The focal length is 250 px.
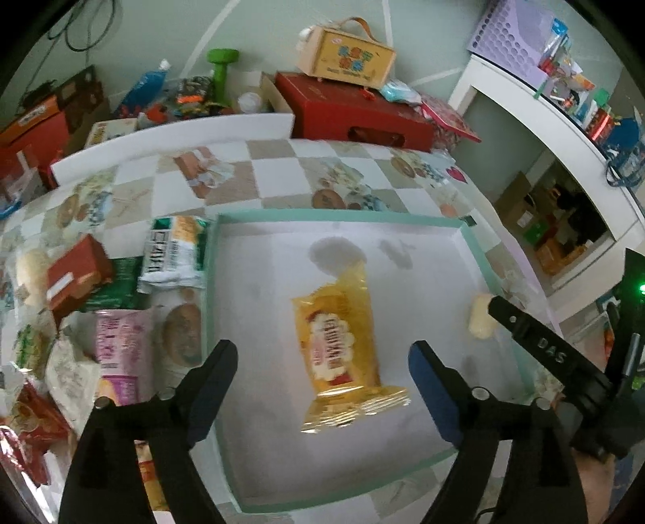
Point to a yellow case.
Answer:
(347, 53)

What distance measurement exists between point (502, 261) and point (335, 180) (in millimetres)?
253

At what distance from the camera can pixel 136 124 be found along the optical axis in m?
0.296

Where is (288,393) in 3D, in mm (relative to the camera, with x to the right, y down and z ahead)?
(-23, 84, 165)

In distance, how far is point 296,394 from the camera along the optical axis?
165 mm

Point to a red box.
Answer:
[77, 274]

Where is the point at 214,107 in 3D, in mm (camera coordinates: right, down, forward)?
(-217, -345, 383)

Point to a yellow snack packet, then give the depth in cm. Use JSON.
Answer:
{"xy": [343, 355], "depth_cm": 13.5}

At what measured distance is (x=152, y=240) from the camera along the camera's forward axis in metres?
0.174

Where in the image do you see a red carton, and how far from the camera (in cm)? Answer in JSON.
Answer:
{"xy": [355, 109], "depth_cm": 38.7}

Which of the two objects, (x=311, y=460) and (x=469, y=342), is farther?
(x=469, y=342)

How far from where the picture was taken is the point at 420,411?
17.5 centimetres

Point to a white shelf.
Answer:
(564, 117)

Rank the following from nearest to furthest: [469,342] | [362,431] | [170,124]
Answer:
[362,431]
[469,342]
[170,124]

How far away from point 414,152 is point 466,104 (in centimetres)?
46.0

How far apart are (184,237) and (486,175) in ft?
4.898

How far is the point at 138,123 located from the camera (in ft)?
0.984

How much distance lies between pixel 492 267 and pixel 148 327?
38.5 cm

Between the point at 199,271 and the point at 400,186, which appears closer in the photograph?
the point at 199,271

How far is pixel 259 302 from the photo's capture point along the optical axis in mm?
196

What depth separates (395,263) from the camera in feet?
0.818

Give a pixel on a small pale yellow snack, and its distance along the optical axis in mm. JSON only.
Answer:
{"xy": [480, 321], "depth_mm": 208}

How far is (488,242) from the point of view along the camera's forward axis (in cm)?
29.2
